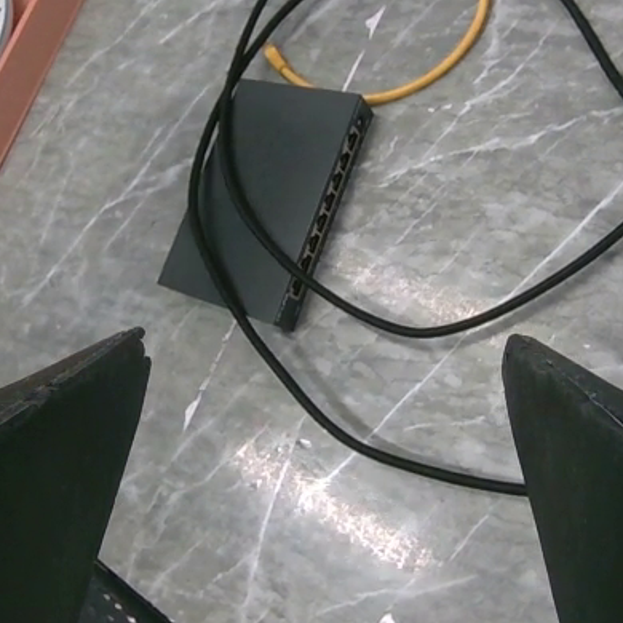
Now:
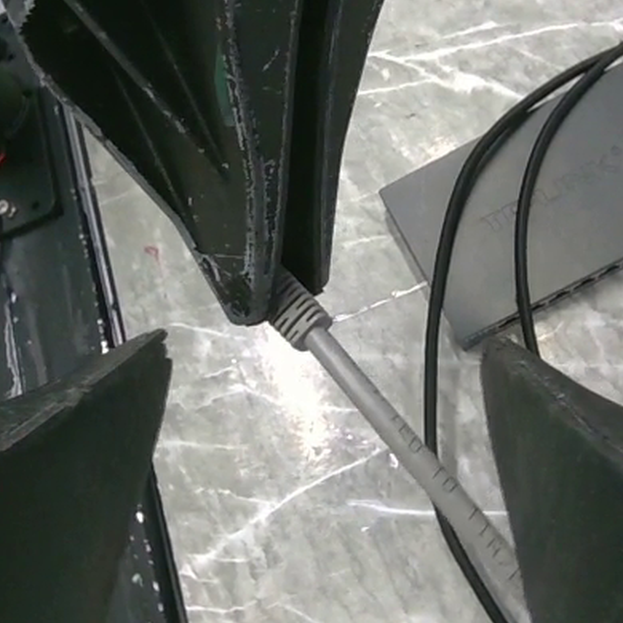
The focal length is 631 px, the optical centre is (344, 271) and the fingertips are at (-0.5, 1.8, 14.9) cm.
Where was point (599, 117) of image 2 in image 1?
[253, 125]
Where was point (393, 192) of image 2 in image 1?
[169, 277]
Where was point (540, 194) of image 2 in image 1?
[255, 196]
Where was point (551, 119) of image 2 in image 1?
[221, 153]
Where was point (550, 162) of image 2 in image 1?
[245, 175]
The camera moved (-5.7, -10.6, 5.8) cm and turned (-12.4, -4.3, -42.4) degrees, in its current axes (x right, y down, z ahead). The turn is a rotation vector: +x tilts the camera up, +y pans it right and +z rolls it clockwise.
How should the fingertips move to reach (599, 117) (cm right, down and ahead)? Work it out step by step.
In image 1: (253, 125)
Lens distortion: small
Corrected for the turn = (253, 125) rotated by (12.4, 4.3, 42.4) degrees = (474, -25)
Parallax in y = -25 - 117 = -142 px
Pixels from centre = -25 - 271 = -296 px
Depth = (focal length * move down - pixels from centre * move ahead) / parallax = (631 * (-10.6) - (-296) * 5.8) / (-142) = (-6688.6 - (-1716.8)) / (-142) = -4971.8 / (-142) = 35.0 cm
Right of the camera ≈ 14.3 cm
Down from the camera ≈ -8.6 cm
Offset = (right, down, depth) - fingertips = (14.3, -8.6, 35.0) - (-0.5, 1.8, 14.9) = (14.8, -10.4, 20.1) cm
Between the fingers? no
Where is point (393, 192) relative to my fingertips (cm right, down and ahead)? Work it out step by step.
In image 1: (169, 277)
Lens distortion: small
Corrected for the turn = (169, 277) rotated by (12.4, 4.3, 42.4) degrees = (301, 45)
Parallax in y = 45 - 192 = -147 px
Pixels from centre = 45 - 271 = -226 px
Depth = (focal length * move down - pixels from centre * move ahead) / parallax = (631 * (-10.6) - (-226) * 5.8) / (-147) = (-6688.6 - (-1310.8)) / (-147) = -5377.8 / (-147) = 36.6 cm
Right of the camera = (x - centre x) * depth / focal length = (393 - 344) * 36.6 / 631 = 2.8 cm
Down from the camera = (y - centre y) * depth / focal length = (192 - 271) * 36.6 / 631 = -4.6 cm
Offset = (right, down, depth) - fingertips = (2.8, -4.6, 36.6) - (-0.5, 1.8, 14.9) = (3.3, -6.4, 21.7) cm
Between the fingers? no
